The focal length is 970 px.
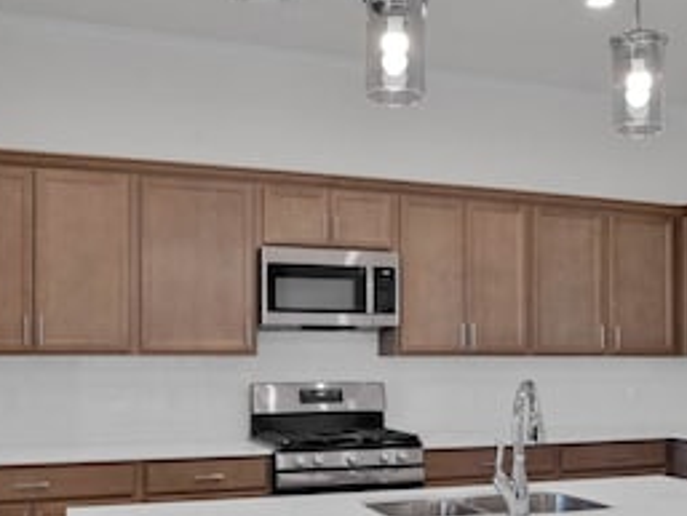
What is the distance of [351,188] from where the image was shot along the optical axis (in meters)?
5.10

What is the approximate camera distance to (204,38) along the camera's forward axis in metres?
5.03

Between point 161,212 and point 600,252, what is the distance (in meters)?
2.47

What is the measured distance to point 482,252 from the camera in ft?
17.4

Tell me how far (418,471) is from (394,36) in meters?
2.83

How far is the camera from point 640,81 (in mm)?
2447

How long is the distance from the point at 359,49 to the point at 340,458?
2.07 metres

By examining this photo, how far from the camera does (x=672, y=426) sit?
18.8 ft

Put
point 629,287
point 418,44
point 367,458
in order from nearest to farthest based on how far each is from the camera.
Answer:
point 418,44 → point 367,458 → point 629,287

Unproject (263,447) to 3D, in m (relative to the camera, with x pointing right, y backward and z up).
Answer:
(-0.38, -4.61, -0.91)

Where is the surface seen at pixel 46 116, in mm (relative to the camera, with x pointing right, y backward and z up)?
(-1371, -4811, 640)

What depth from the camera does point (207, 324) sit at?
15.6 feet

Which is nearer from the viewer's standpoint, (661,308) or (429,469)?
(429,469)

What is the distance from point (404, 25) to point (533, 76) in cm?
342

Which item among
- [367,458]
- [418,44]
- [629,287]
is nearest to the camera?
[418,44]

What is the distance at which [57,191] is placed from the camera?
466 cm

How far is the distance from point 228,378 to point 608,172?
2.55 m

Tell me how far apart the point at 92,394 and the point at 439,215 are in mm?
2005

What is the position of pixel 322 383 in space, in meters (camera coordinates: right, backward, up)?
(-0.11, -5.15, -0.67)

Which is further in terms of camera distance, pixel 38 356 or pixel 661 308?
pixel 661 308

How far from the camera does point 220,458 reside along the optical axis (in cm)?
441

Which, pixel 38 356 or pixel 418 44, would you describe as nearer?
pixel 418 44

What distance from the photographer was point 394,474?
15.1 ft
